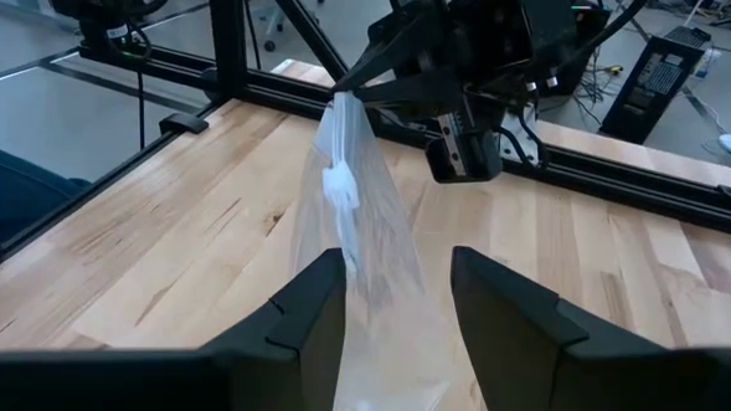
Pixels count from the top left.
**Point (427, 198) and point (698, 114): which of them is farther from the lens?**
Seen from the camera, of point (427, 198) and point (698, 114) the further one is point (698, 114).

**Give an estimate of the distance between point (166, 71) and point (698, 114).**
Point (166, 71) and point (698, 114) sit about 321 centimeters from each other.

**Work out how far point (166, 71) is from the camera's viewpoint.**
Measured from the camera, point (166, 71) is 62 centimeters away.

**please estimate depth for point (628, 159)**
The range from the camera to point (628, 159) is 60 centimeters.

**How far is point (531, 119) from point (204, 130)?**
The Euclidean distance from point (531, 119) to point (204, 130) measures 45 centimeters.

**depth of point (531, 119)**
The z-distance from the camera to point (531, 119) is 57 centimeters.

**Can you tell how far point (204, 130) is from the camera?**
The camera is separated from point (204, 130) by 53 centimeters.

